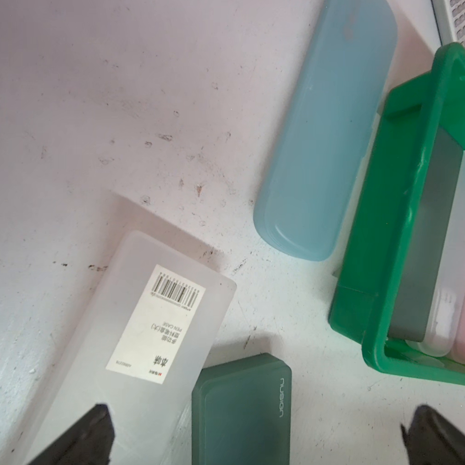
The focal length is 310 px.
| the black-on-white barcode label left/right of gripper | left |
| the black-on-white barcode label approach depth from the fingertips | 6.9 cm |
